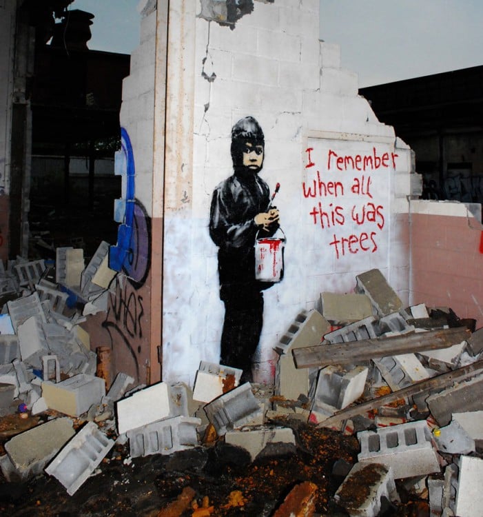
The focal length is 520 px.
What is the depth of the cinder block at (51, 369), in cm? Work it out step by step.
Edge pixels: (52, 355), (53, 382)
Physical size ~ 32.8 cm
Size in the image = sqrt((53 - 52)**2 + (382 - 355)**2) = 27 px
Distance from the camera = focal length * physical size / size in the image = 520 * 32.8 / 27 = 631.7 cm
